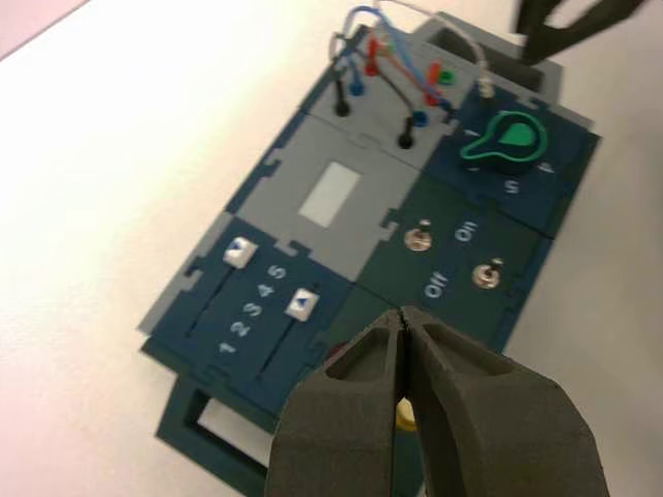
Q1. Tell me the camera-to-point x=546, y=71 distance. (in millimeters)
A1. Its depth is about 355 mm.

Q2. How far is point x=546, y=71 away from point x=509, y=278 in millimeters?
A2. Just about 182 mm.

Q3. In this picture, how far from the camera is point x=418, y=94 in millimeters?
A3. Approximately 354 mm.

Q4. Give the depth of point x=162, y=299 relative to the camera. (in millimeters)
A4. Close to 315 mm.

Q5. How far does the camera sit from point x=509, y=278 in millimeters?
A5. Close to 304 mm.

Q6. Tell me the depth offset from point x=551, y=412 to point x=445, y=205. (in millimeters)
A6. The gap is 252 mm.

